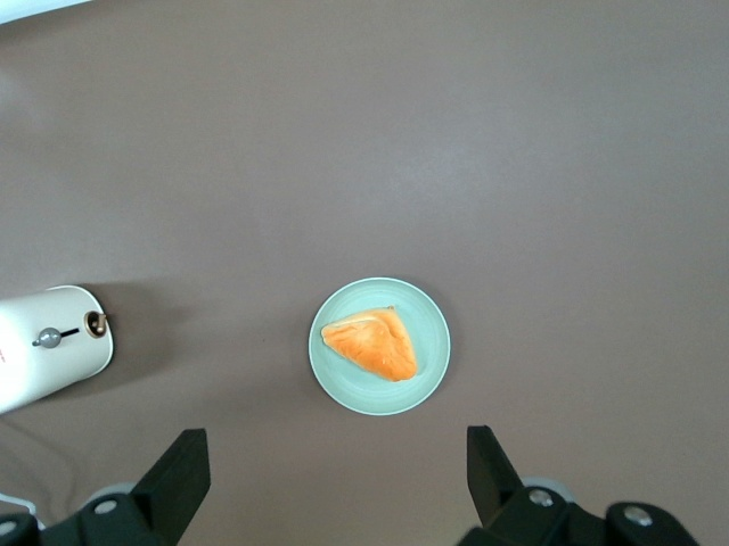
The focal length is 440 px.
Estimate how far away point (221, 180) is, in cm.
62.4
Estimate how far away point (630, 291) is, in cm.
62.8
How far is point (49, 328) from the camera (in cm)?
51.2
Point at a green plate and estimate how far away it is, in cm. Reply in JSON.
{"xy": [427, 334], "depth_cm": 62.7}
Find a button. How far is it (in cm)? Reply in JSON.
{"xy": [50, 337], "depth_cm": 50.2}
